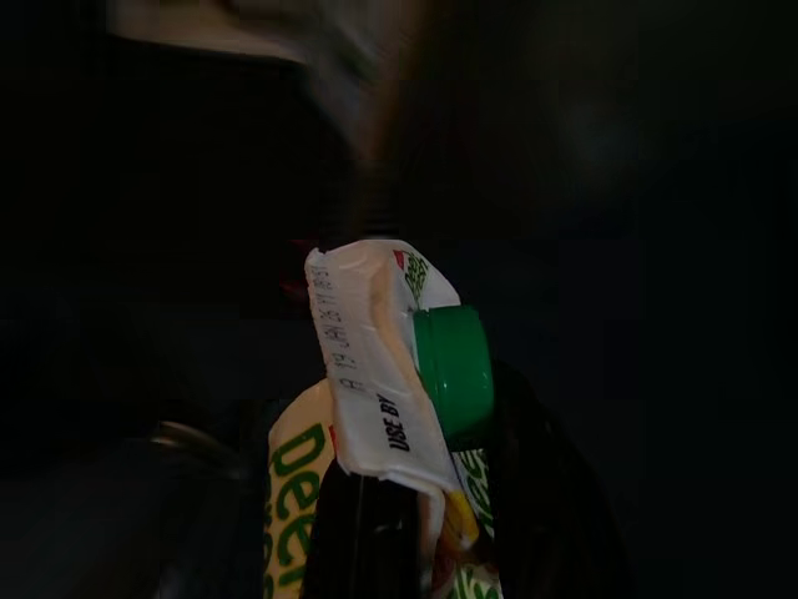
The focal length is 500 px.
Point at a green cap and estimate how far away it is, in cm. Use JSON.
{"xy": [450, 336], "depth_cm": 8.3}
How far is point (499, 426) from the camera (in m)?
0.078
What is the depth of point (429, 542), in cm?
6.8
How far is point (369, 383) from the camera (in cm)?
7.2
